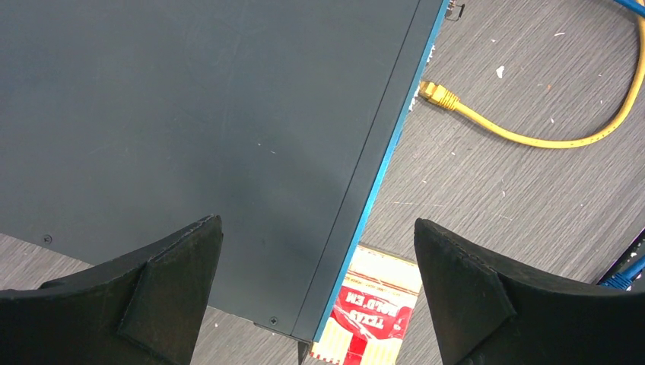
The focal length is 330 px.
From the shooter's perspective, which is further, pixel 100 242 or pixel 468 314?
pixel 100 242

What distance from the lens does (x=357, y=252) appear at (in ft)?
0.809

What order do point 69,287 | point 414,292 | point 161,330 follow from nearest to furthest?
point 69,287, point 161,330, point 414,292

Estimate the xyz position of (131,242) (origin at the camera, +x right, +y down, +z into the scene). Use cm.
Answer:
(-12.4, 3.8, 21.1)

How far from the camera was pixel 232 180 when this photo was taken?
217mm

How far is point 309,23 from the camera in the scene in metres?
0.222

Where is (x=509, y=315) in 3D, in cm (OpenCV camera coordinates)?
(4.3, 3.0, 7.5)

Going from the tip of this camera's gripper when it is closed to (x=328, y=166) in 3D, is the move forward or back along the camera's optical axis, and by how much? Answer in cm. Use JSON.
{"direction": "forward", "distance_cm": 7.3}

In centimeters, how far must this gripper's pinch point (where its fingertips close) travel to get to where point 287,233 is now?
7.4

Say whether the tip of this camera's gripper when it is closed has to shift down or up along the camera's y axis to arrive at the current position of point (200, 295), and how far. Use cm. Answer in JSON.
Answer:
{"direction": "down", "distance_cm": 2.4}

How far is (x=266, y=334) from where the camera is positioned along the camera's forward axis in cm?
26.1

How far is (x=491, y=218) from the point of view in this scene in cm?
27.8

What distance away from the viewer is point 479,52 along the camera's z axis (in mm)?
278

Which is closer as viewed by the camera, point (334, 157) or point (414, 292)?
point (334, 157)

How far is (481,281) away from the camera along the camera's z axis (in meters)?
0.088

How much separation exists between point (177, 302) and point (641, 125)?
0.390 metres

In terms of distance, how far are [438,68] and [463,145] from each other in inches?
2.68

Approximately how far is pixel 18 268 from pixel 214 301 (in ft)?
0.530

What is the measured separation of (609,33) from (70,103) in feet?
1.417

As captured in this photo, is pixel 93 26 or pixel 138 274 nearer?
pixel 138 274

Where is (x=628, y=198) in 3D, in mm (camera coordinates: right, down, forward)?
(272, 13, 288)

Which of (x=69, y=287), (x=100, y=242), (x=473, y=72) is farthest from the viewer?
(x=473, y=72)

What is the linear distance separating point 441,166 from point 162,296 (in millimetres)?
237

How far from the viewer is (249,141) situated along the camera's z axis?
0.218 m

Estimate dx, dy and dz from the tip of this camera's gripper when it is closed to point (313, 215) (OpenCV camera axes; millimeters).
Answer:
(-3, 3, 72)

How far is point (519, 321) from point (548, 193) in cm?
26.0

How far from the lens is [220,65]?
0.217 meters
